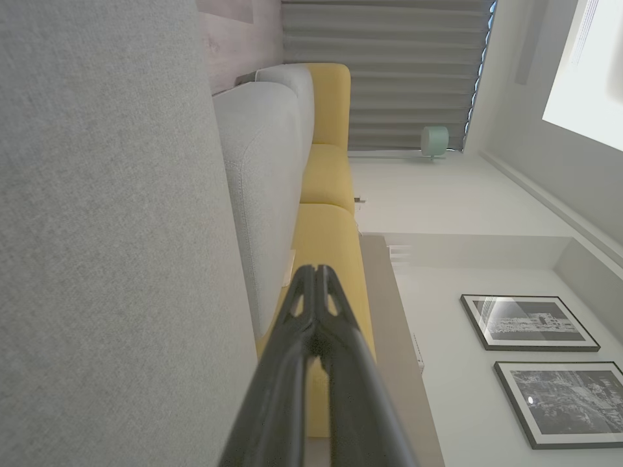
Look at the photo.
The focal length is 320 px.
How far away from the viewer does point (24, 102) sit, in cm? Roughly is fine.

Point (24, 102) sits about 13cm away.

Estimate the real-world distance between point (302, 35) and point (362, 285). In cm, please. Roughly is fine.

My estimate is 306cm.

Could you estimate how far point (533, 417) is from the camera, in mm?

That's 1265mm.

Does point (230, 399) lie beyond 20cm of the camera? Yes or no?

Yes.

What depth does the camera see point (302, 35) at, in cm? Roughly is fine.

332cm or so.

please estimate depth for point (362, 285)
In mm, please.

Point (362, 285) sits about 1266mm away.

